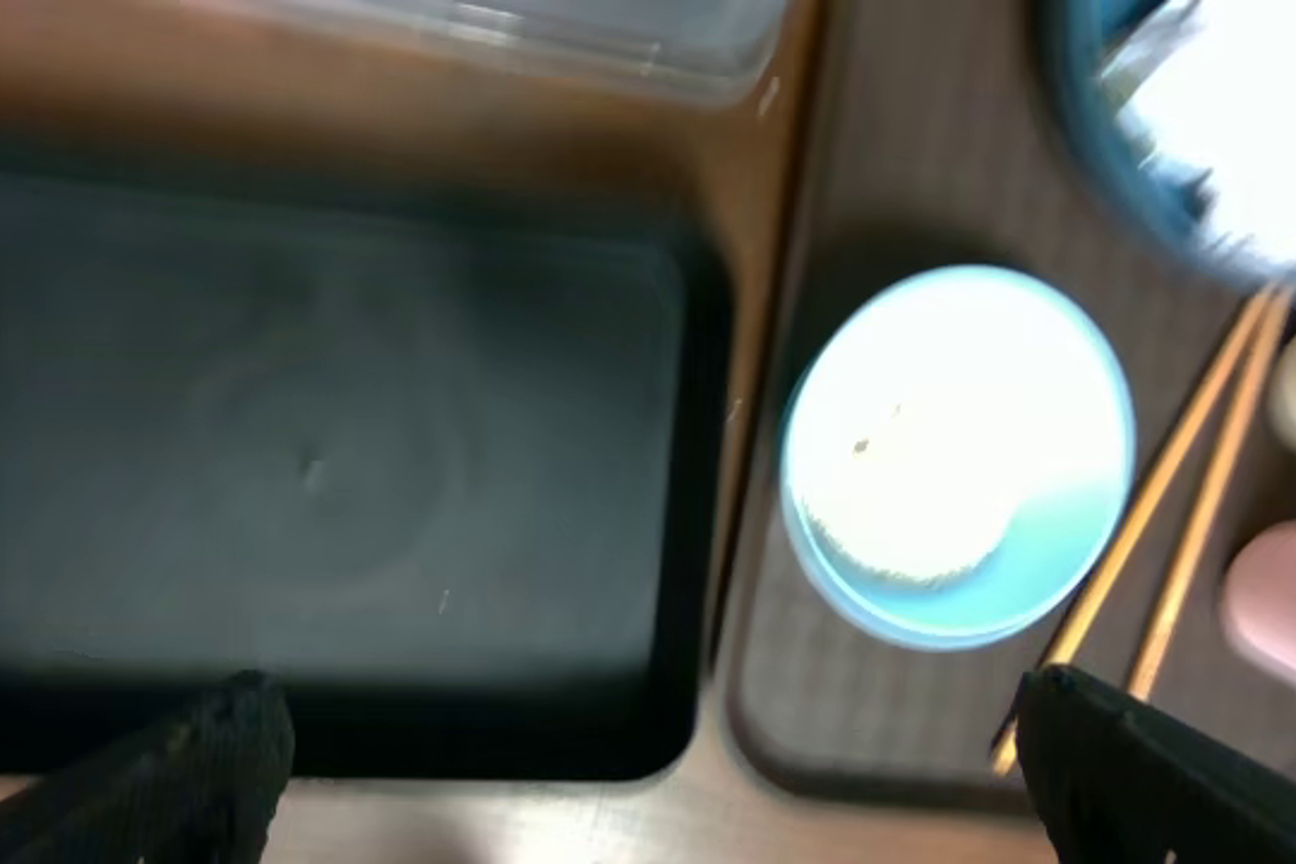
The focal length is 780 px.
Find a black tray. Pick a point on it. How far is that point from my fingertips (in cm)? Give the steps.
Where the fingertips would meet: pixel (638, 709), depth ≈ 9.5 cm
Black tray: pixel (308, 445), depth ≈ 26.5 cm
Forward = object depth - fingertip depth = 26.5 - 9.5 = 17.0 cm
Right of the fingertips ≈ -11.4 cm
Down from the fingertips ≈ -3.0 cm
Distance = sqrt(forward^2 + right^2 + down^2) = sqrt(17.0^2 + (-11.4)^2 + (-3.0)^2) = 20.7 cm
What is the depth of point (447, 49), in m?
0.26
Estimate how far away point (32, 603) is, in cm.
25.6
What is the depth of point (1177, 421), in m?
0.32
